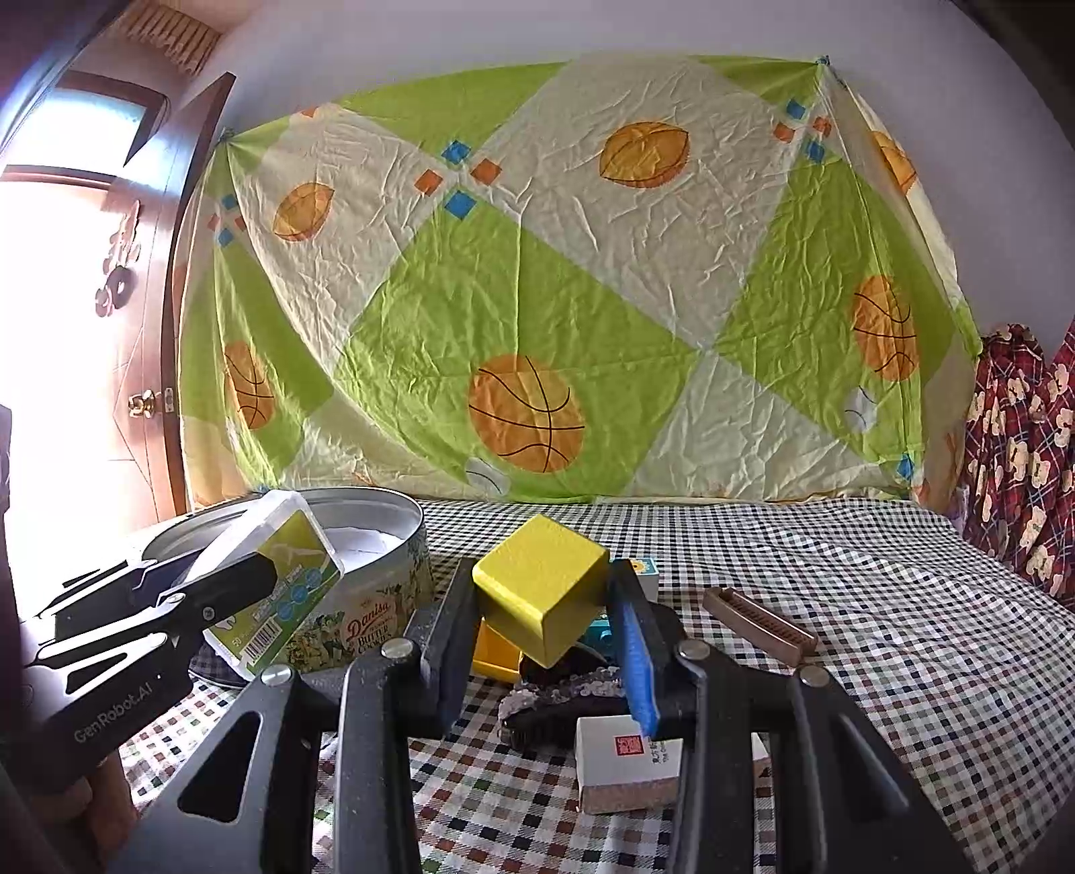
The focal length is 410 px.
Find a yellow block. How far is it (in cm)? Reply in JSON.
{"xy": [541, 596], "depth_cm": 9.4}
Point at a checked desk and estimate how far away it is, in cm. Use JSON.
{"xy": [874, 639], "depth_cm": 20.1}
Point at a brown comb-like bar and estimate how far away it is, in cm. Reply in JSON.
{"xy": [760, 626], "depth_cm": 23.0}
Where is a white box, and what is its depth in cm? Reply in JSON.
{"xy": [629, 774], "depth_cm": 12.3}
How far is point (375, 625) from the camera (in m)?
0.233
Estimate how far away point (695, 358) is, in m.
0.497
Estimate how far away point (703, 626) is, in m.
0.265
